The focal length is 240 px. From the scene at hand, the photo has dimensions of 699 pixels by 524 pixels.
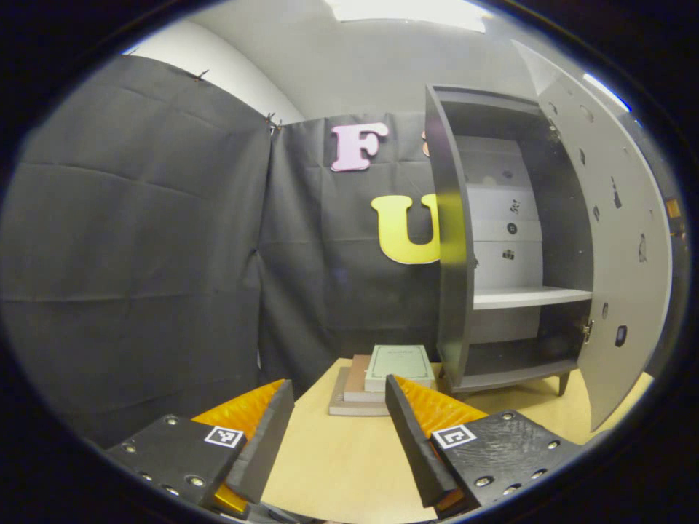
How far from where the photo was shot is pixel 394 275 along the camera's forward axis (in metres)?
0.935

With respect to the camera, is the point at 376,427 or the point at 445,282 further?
the point at 445,282

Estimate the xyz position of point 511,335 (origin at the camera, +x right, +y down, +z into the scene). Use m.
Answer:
(0.545, 0.273, 0.603)

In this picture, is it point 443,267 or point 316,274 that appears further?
point 316,274

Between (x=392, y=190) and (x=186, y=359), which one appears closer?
(x=186, y=359)

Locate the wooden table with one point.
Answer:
(341, 458)

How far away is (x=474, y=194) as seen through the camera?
0.700 m

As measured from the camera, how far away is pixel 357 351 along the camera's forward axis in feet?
3.124

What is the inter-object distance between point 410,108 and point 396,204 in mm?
2189

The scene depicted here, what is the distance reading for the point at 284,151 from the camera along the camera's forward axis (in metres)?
1.089

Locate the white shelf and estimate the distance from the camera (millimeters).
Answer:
[530, 297], 423 millimeters

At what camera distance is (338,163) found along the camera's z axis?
3.407 feet

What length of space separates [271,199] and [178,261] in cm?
58.3

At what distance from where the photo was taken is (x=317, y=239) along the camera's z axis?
39.73 inches

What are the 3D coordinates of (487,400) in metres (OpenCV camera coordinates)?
(0.402, 0.446, 0.462)

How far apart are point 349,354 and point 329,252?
0.517 metres

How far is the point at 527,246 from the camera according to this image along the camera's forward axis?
0.641 m

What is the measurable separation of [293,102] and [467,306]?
287.6 cm

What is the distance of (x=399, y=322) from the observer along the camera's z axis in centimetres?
91.7

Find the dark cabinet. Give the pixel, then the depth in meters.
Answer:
[456,290], 0.520 meters
